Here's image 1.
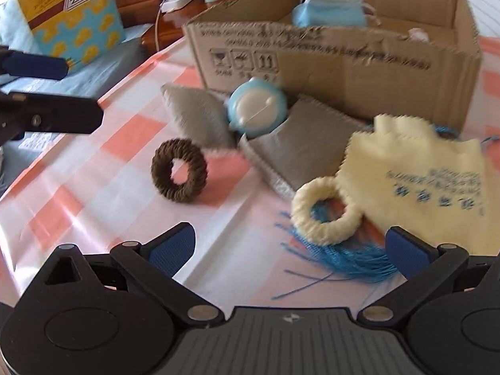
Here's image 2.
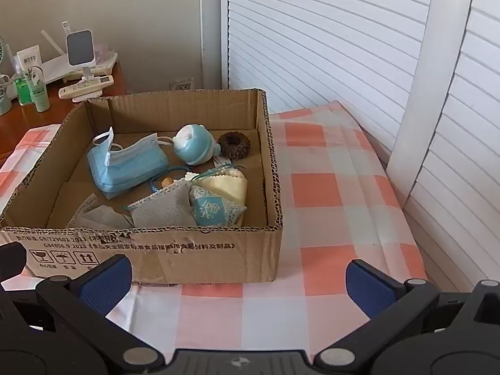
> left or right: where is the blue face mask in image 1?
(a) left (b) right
b
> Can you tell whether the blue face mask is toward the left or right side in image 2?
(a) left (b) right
a
